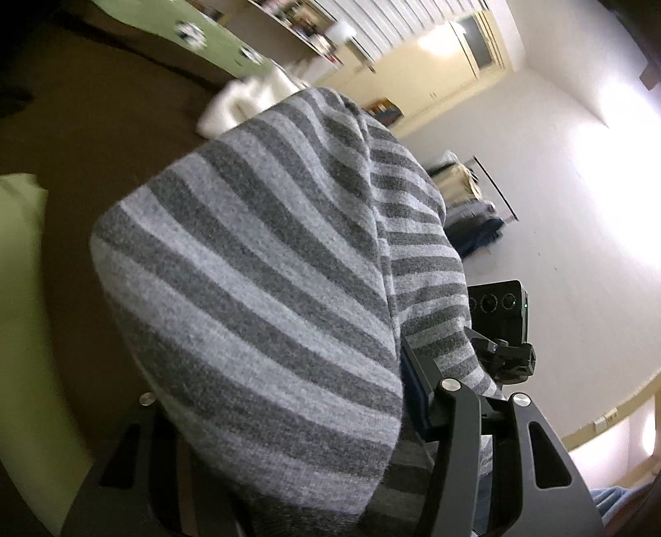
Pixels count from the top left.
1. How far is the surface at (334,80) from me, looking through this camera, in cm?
179.7cm
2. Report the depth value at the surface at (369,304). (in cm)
8.4cm
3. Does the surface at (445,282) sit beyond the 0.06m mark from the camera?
yes
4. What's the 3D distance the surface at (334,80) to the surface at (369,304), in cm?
244.6cm
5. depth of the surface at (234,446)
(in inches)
1.8in
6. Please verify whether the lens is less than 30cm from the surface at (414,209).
yes
